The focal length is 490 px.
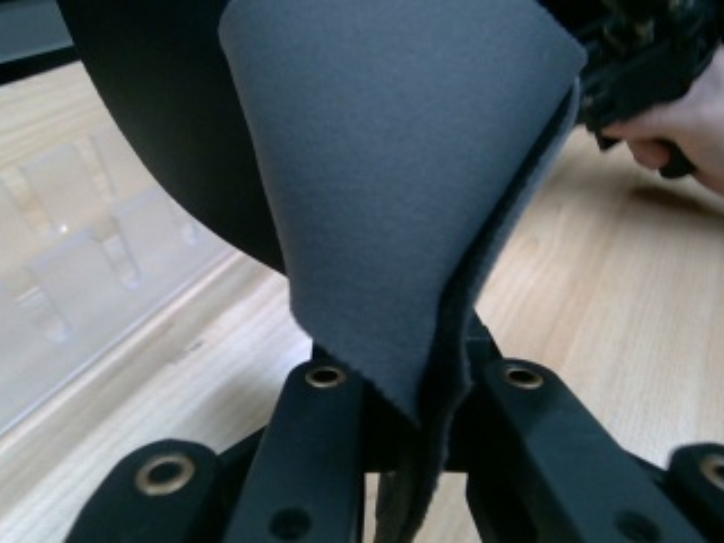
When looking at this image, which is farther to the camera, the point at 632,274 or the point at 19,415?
the point at 632,274

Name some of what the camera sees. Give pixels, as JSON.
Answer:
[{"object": "grey fabric", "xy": [399, 170]}]

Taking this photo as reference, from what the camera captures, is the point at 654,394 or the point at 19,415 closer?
the point at 19,415

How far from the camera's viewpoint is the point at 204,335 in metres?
0.245

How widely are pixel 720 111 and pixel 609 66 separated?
0.076m

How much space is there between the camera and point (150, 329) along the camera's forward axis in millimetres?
245

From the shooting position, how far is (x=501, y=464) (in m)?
0.068

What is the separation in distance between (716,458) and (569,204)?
1.048 ft

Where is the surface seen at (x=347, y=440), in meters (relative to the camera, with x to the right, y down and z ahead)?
(-0.002, 0.022, 0.062)

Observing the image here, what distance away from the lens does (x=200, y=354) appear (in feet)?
0.775

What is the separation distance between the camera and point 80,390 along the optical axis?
21.7 centimetres

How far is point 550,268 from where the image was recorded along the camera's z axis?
0.302 m

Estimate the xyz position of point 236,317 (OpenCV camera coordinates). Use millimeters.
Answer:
(-66, 24, 254)

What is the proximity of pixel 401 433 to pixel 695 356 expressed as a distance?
24.7 centimetres

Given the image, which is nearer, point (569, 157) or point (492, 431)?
point (492, 431)

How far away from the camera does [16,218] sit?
0.764ft

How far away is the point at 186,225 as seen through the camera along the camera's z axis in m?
0.247

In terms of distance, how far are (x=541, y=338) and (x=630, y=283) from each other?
0.081m
